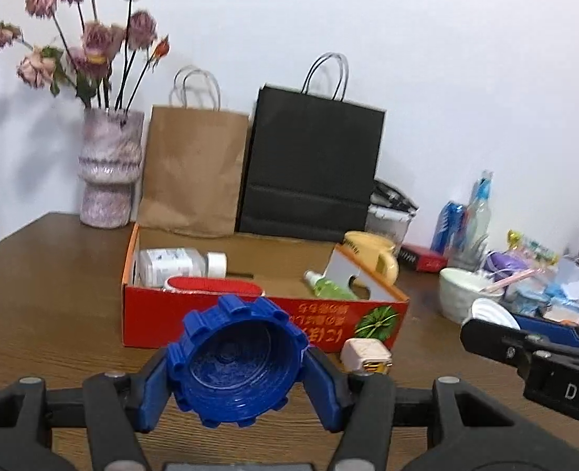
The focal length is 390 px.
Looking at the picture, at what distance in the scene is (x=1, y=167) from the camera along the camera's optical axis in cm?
74.9

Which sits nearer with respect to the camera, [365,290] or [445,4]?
[365,290]

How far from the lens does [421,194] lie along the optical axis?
3.046 feet

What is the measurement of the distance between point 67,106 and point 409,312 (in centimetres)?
81.5

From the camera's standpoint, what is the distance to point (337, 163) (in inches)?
29.99

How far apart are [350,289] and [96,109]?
1.838ft

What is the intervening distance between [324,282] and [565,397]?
481mm

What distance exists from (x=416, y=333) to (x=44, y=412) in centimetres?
54.0

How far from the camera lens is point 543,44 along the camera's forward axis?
2.815ft

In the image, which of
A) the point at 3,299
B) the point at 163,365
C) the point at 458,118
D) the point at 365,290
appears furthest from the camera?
the point at 458,118

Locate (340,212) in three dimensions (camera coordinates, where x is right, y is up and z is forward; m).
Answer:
(0.104, 0.047, 0.785)

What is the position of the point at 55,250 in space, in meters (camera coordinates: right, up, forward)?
(-0.383, -0.021, 0.566)

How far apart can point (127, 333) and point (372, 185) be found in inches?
22.46

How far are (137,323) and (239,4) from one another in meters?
0.710

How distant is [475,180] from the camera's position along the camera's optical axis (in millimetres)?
939

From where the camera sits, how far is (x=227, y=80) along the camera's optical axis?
0.789 metres

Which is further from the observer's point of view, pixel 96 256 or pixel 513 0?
pixel 513 0

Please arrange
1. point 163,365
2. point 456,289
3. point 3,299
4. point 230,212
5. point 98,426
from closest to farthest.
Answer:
point 98,426 → point 163,365 → point 3,299 → point 456,289 → point 230,212

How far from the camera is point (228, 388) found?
14.2 centimetres

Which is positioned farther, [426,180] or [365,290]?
[426,180]

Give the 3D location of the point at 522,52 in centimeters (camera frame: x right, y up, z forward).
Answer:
(65.7, 50.8, 85.8)

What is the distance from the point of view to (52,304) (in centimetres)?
40.6

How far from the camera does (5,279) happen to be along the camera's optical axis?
1.402ft
